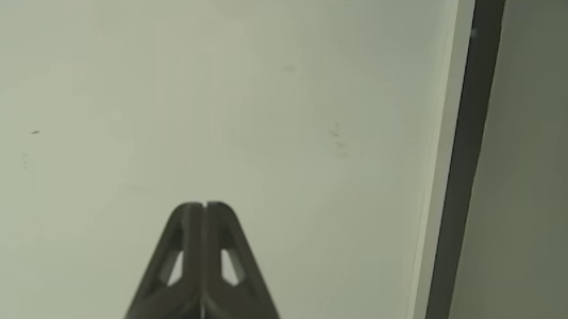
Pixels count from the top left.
depth from camera for point (x=291, y=61)
Roughly is fine.

Looks like 64 cm.

From where this photo was taken, how far away is point (x=149, y=197)? Roughly is fine.

The camera is 66 cm from point (x=149, y=197).

Tell me how far into the scene point (x=196, y=182) sits, measured from the camera. Roughly is fine.

The camera is 67 cm from point (x=196, y=182).

